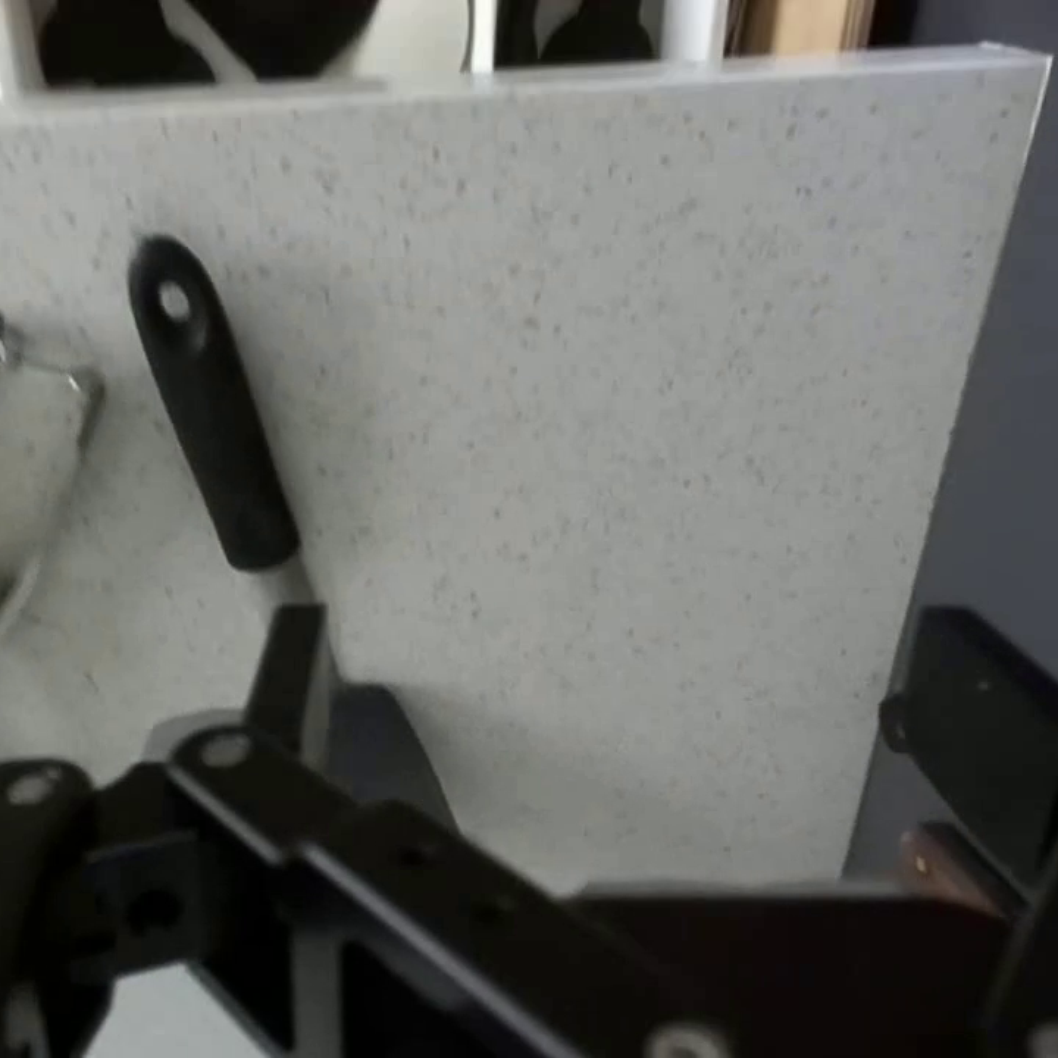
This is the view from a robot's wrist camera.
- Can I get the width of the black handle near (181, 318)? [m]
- 0.03 m.
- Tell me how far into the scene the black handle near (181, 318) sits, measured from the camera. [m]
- 0.34 m.
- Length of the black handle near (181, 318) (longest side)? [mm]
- 121 mm.
